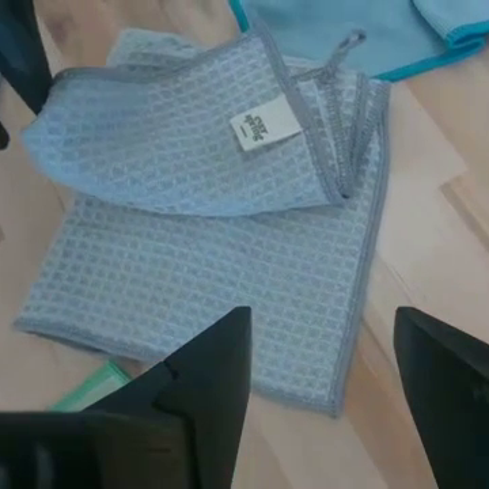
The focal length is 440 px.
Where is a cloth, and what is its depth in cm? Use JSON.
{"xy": [212, 226], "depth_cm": 25.7}
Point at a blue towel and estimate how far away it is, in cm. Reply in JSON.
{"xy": [425, 33], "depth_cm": 26.4}
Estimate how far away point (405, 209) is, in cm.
24.9
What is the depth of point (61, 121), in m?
0.206
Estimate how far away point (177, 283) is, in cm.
25.5
